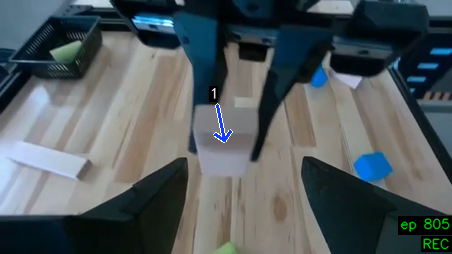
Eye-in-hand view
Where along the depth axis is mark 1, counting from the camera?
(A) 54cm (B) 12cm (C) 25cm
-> (B)
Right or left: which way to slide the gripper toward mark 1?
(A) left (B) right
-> (A)
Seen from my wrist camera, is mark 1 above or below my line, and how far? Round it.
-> up: 1cm
